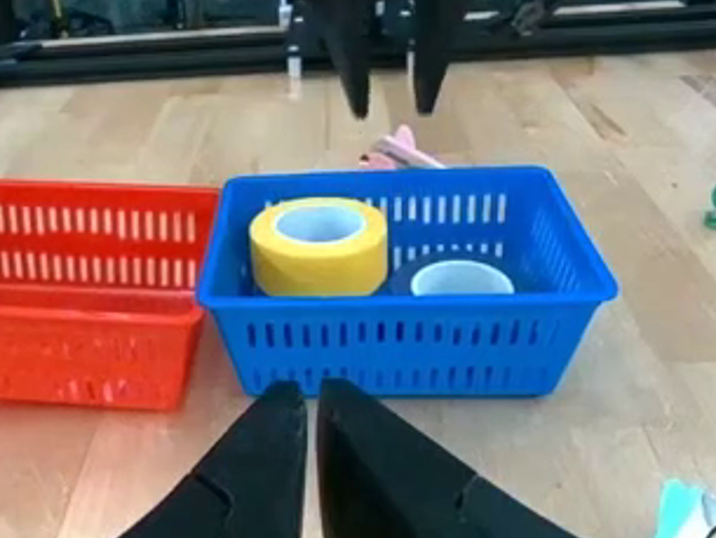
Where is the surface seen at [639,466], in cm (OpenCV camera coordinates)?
(10.1, 7.2, 29.5)

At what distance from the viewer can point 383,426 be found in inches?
3.49

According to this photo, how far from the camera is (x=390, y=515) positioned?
70 mm

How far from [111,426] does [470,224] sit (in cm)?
19.7

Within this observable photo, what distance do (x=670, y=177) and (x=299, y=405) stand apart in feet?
1.518

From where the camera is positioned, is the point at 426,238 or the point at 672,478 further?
the point at 426,238

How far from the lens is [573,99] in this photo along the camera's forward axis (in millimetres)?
630

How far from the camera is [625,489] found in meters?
0.285

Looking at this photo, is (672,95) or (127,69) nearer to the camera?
(672,95)

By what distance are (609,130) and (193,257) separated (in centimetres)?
33.7

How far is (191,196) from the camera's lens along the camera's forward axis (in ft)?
1.201

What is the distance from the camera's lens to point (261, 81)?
0.699m

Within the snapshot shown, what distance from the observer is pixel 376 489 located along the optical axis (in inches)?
2.91

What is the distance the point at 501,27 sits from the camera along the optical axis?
2.392ft

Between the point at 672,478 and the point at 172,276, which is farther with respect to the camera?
the point at 172,276

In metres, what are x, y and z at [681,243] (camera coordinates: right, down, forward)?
(0.169, -0.013, 0.435)
